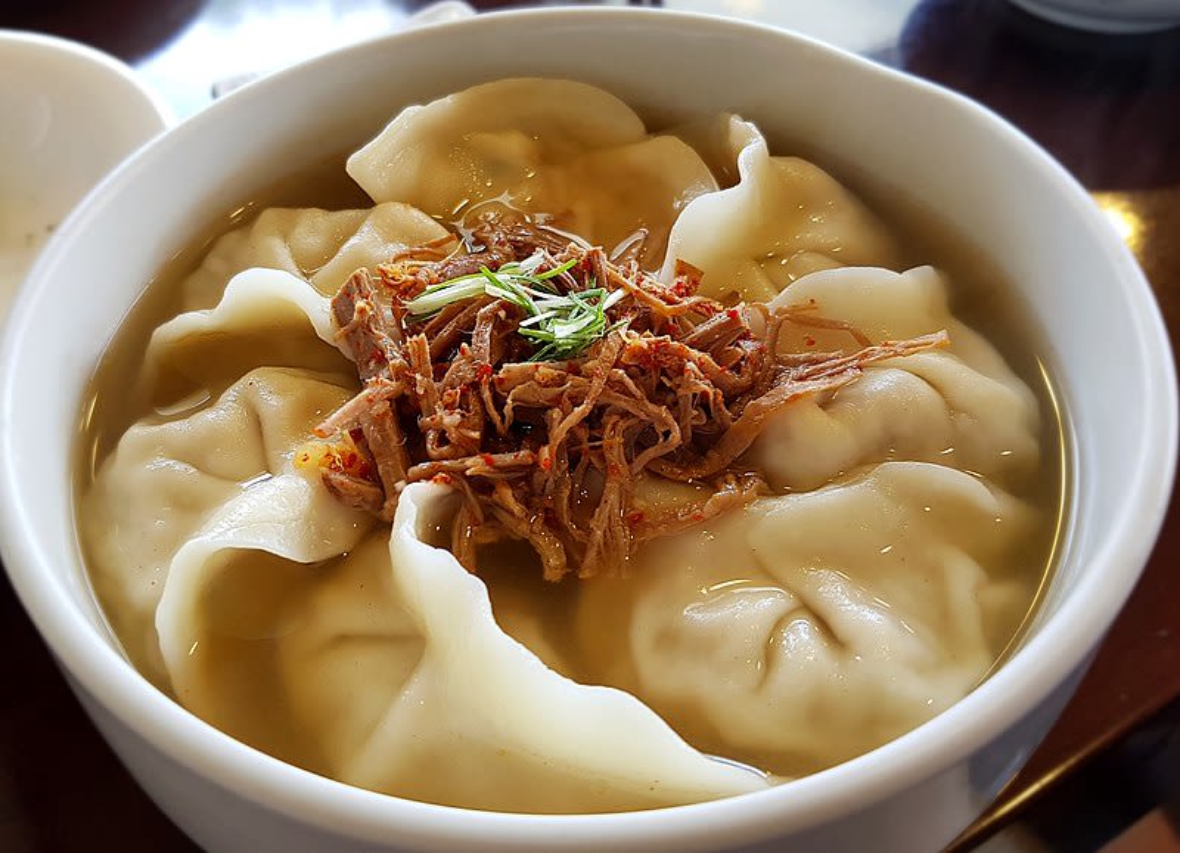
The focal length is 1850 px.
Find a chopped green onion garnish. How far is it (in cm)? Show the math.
Position in the image: (536, 303)
Edge pixels: (427, 288), (623, 323)
Size in pixels = sqrt((623 - 427)**2 + (323 - 288)**2) = 199 px
Real size ~ 3.1 cm
Distance from the camera = focal length * real size / size in pixels = 1850 * 3.1 / 199 = 28.8 cm
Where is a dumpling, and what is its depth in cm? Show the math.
Position in the image: (409, 670)
Edge pixels: (170, 568), (763, 785)
Size in pixels = sqrt((763 - 170)**2 + (785 - 568)**2) = 631 px
Real size ~ 9.2 cm
Distance from the camera = focal length * real size / size in pixels = 1850 * 9.2 / 631 = 27.0 cm
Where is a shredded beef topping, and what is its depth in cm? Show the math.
Position in the image: (567, 406)
Edge pixels: (319, 428), (947, 340)
Size in pixels = sqrt((947 - 319)**2 + (428 - 340)**2) = 634 px
Real size ~ 9.7 cm
Distance from the camera = focal length * real size / size in pixels = 1850 * 9.7 / 634 = 28.3 cm
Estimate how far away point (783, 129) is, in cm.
33.5
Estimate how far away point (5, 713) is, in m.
0.298
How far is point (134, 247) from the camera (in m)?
0.305
